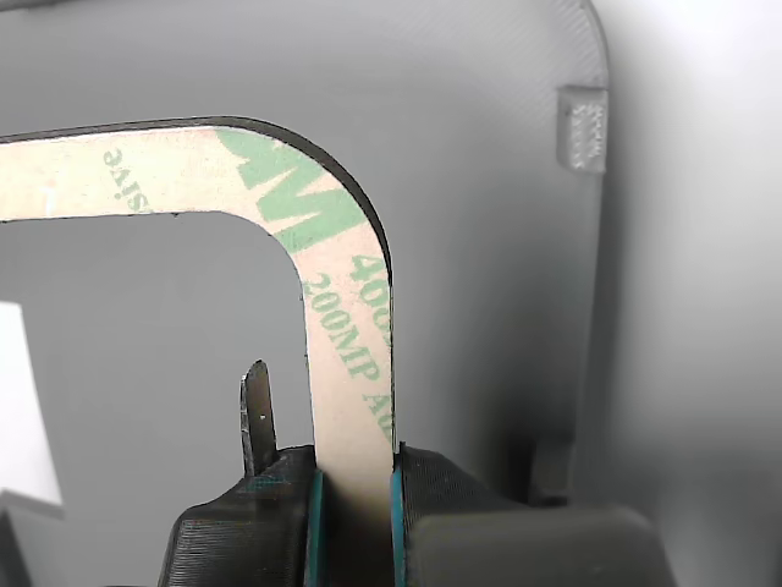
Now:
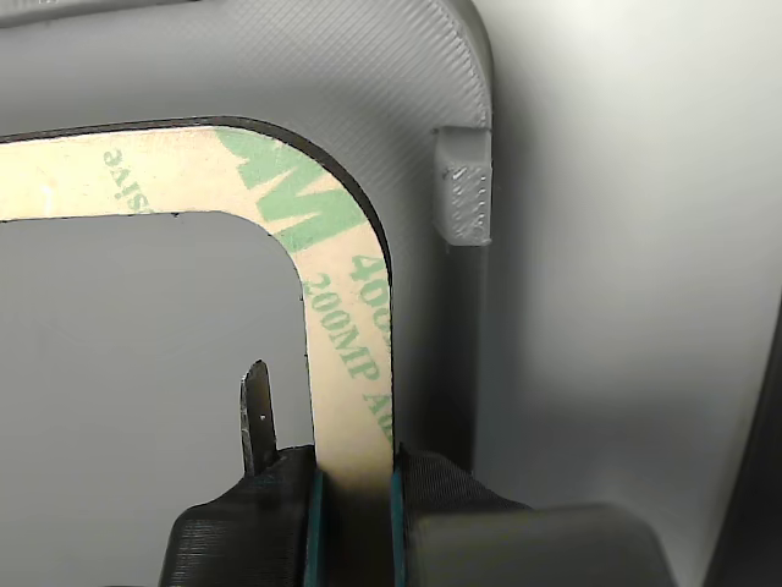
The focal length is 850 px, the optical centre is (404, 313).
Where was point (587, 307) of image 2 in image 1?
[690, 288]
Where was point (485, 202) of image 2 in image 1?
[602, 137]
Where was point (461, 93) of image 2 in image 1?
[582, 57]
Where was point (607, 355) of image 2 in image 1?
[708, 335]
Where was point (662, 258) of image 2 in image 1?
[758, 244]
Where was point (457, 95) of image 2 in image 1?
[578, 59]
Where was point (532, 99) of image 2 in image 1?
[643, 90]
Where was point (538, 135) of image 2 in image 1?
[649, 123]
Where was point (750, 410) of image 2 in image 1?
out of view
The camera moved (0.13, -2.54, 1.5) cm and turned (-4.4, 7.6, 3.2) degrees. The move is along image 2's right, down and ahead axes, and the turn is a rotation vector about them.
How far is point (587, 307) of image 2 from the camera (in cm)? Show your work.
Match in image 1: (690, 288)
Lens distortion: too large to triangulate
Depth by eye ~ 20.4 cm
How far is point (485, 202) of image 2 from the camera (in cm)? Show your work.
Match in image 1: (602, 137)
Lens distortion: too large to triangulate
Depth by eye ~ 12.0 cm
